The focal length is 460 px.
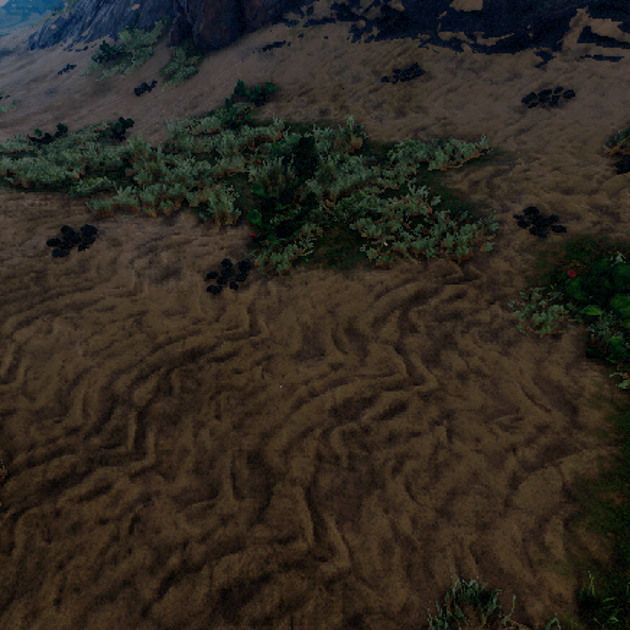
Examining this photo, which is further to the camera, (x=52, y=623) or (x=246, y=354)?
(x=246, y=354)

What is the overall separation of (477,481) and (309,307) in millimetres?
2033

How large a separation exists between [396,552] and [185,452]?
1.45 m

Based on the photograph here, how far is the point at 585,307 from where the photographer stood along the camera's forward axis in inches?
142

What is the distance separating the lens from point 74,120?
36.7 ft

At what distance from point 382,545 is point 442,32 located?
33.1 feet

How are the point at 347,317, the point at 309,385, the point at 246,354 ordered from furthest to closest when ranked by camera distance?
the point at 347,317, the point at 246,354, the point at 309,385

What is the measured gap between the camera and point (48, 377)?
137 inches

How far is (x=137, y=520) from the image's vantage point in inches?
101

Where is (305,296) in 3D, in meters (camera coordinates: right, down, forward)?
(-0.10, -0.15, 4.27)

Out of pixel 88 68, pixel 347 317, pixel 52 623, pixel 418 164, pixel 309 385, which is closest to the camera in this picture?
pixel 52 623

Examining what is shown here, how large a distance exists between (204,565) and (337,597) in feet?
2.36

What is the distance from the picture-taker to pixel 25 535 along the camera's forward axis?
8.17ft

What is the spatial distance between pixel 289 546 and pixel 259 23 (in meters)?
13.3

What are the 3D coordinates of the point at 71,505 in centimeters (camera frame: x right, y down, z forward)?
(-150, 117, 264)

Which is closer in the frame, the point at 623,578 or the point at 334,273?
the point at 623,578

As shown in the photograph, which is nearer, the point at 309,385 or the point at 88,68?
the point at 309,385

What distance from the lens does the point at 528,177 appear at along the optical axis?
5.81 metres

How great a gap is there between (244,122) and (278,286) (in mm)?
5708

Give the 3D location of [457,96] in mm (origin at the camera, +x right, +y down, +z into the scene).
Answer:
(2298, -3540, 8183)

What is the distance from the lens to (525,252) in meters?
4.51

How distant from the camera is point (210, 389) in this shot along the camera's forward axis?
11.1ft

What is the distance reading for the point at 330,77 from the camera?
32.2ft
